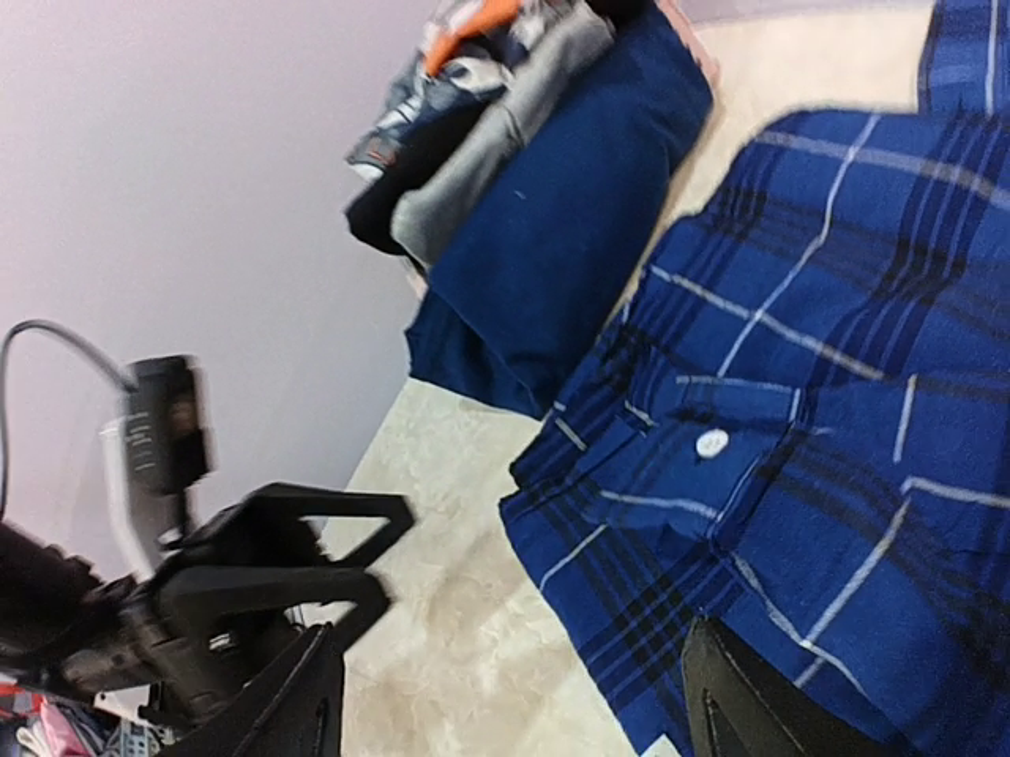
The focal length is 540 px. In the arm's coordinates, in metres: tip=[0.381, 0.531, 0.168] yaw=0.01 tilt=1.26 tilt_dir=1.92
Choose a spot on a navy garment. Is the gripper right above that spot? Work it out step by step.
Navy garment: at (527, 283)
Spot straight below the gripper: (770, 667)
Gap right in the picture ≈ -0.072 m
Gap up in the picture ≈ 0.232 m
Picture right, in the arm's axes = (cos(yaw), sin(yaw)) = (cos(0.01), sin(0.01)) = (1.000, 0.010)
Picture up, in the arm's axes = (-sin(yaw), cos(yaw)) = (-0.010, 1.000)
Move = gap right × picture right + gap up × picture up = -0.072 × (1.000, 0.010) + 0.232 × (-0.010, 1.000) = (-0.074, 0.231) m
New position = tip + move = (0.381, 0.531) + (-0.074, 0.231) = (0.307, 0.762) m
Distance to move = √((-0.074)² + 0.231²) = 0.243 m
Lined up (within 0.02 m)? 0.243 ≥ 0.02, so no
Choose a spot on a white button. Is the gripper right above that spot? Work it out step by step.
White button: at (714, 440)
Spot straight below the gripper: (770, 667)
Gap right in the picture ≈ 0.001 m
Gap up in the picture ≈ 0.097 m
Picture right, in the arm's axes = (cos(yaw), sin(yaw)) = (cos(0.01), sin(0.01)) = (1.000, 0.010)
Picture up, in the arm's axes = (-sin(yaw), cos(yaw)) = (-0.010, 1.000)
Move = gap right × picture right + gap up × picture up = 0.001 × (1.000, 0.010) + 0.097 × (-0.010, 1.000) = (0.000, 0.097) m
New position = tip + move = (0.381, 0.531) + (0.000, 0.097) = (0.381, 0.628) m
Distance to move = √(0.000² + 0.097²) = 0.097 m
Lined up (within 0.02 m)? 0.097 ≥ 0.02, so no
